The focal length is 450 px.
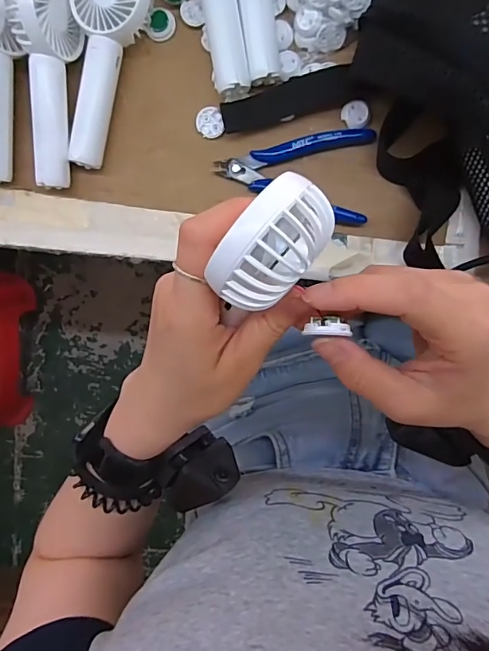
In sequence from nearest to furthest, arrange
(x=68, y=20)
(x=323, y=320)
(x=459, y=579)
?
(x=323, y=320) → (x=459, y=579) → (x=68, y=20)

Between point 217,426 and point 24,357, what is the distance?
0.798m

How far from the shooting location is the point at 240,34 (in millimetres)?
322

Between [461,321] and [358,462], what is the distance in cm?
23.2

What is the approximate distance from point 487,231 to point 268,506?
246 mm

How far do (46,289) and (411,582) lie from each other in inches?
41.69

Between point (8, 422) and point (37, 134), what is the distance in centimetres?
90.2

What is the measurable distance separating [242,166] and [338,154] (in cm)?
7.5

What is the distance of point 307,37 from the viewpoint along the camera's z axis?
33.4 cm

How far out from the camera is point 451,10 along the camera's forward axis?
249mm

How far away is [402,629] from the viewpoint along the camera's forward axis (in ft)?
0.686

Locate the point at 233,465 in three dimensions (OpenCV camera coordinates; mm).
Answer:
(-6, 85, 272)

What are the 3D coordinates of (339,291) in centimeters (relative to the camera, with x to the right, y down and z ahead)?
(3.9, -1.4, 18.3)

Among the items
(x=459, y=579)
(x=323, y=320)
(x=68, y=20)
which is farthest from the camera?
(x=68, y=20)

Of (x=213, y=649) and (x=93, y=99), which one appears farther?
(x=93, y=99)

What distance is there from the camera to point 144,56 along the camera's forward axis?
0.349 m

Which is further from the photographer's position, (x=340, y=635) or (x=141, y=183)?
(x=141, y=183)

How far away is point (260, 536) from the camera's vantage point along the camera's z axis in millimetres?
248

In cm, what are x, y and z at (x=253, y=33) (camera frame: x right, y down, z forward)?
(0.7, -20.9, 32.1)

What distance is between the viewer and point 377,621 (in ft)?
0.700

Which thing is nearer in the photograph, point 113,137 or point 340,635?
point 340,635

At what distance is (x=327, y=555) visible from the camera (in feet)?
0.783

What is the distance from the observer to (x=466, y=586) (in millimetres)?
223
